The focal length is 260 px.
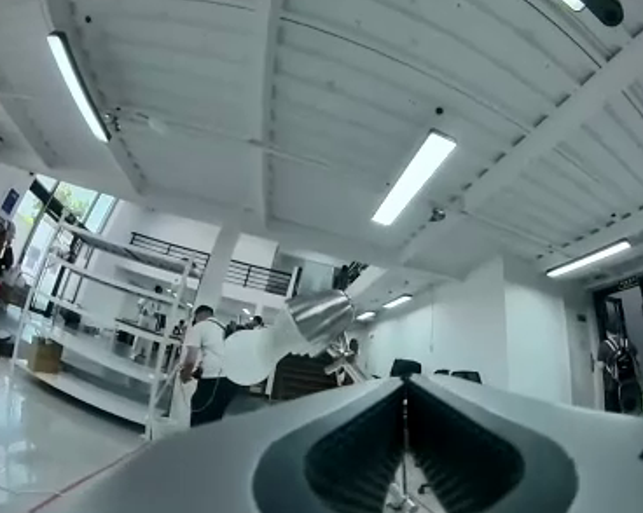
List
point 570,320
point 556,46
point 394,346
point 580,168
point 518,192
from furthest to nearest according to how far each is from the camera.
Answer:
1. point 394,346
2. point 570,320
3. point 518,192
4. point 580,168
5. point 556,46

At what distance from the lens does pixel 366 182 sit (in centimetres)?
265.8

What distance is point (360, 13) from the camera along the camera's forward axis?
123.9 cm

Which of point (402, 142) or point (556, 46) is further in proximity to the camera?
point (402, 142)

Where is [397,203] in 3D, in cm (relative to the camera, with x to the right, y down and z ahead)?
(64.2, -46.7, 219.6)

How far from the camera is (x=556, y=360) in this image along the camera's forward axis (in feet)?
9.222

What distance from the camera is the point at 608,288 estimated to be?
305.1cm

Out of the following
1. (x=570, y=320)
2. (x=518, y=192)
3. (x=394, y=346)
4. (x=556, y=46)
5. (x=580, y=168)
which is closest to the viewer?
(x=556, y=46)

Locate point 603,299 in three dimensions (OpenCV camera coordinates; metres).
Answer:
(5.174, 0.912, 3.107)

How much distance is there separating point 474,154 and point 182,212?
12.140ft

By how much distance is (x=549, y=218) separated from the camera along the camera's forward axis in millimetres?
2379

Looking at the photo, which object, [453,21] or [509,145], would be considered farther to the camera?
[509,145]

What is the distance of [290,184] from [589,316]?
551.7cm

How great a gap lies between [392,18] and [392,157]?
1.231 metres

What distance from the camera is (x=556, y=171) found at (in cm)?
176.3

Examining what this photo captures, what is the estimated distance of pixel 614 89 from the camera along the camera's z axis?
817 mm

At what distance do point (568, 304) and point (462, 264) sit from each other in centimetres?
210.0

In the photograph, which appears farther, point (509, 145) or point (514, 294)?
point (514, 294)

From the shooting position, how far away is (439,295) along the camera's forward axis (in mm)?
4524

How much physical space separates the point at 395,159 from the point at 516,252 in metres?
2.565

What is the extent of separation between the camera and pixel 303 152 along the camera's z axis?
253.1 centimetres

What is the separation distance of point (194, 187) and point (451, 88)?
10.914 ft

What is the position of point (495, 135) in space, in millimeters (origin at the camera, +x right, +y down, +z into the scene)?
(1352, -1013, 1697)
